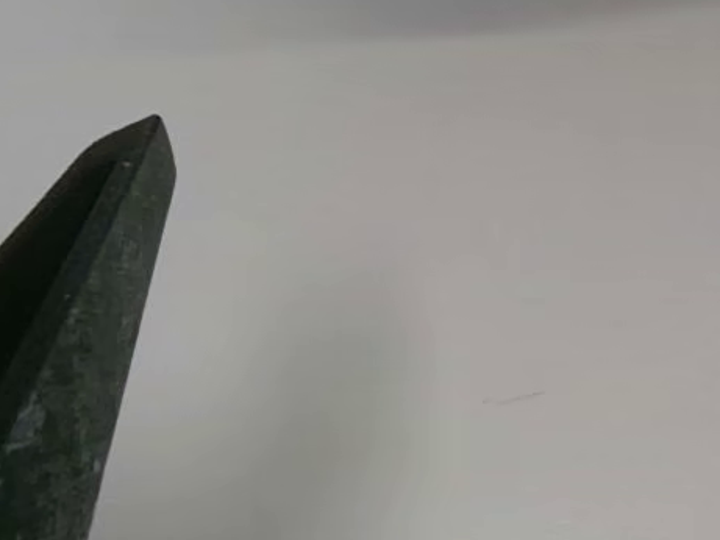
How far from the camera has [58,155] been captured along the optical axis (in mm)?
310

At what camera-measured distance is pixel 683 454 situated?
0.853 ft

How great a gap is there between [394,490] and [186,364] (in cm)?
6.6

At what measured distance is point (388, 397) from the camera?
273 mm

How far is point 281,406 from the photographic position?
27.4cm

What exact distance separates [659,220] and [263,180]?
11.7 cm

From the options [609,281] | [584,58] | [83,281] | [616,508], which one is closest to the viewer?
[83,281]

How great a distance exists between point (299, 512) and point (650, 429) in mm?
93

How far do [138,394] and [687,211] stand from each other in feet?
0.53

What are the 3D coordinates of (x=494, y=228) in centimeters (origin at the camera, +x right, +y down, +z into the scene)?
(3.9, -1.2, 28.9)

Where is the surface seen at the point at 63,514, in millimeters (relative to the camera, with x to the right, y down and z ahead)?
(-25, 21, 91)

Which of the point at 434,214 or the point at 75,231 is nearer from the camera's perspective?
the point at 75,231

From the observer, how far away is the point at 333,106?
0.31m

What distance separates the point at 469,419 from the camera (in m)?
0.27

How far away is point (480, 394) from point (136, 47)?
0.16m

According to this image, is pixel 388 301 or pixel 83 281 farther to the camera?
pixel 388 301

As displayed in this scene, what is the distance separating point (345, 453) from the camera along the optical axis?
268mm

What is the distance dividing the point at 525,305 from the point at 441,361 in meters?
0.03

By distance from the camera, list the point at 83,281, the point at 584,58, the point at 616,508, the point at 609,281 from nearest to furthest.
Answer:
1. the point at 83,281
2. the point at 616,508
3. the point at 609,281
4. the point at 584,58

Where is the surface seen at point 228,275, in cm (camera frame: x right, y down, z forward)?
(-3.6, 0.1, 29.0)

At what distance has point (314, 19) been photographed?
0.32 metres

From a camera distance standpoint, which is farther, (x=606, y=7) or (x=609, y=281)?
(x=606, y=7)

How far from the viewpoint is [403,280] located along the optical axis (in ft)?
0.94
